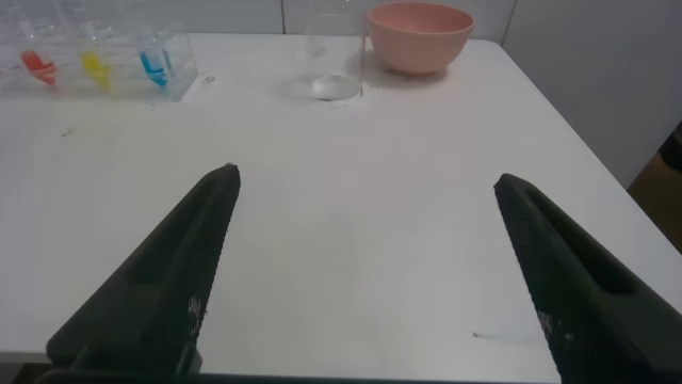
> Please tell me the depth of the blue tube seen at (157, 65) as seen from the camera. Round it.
42 centimetres
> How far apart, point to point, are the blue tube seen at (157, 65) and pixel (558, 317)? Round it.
47 centimetres
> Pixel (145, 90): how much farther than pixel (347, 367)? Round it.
24 centimetres
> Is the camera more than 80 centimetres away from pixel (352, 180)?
No
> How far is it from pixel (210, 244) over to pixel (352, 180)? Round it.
25 centimetres
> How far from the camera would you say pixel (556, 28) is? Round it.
62 centimetres
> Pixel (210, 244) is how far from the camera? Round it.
10 centimetres
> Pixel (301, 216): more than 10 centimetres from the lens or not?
Yes
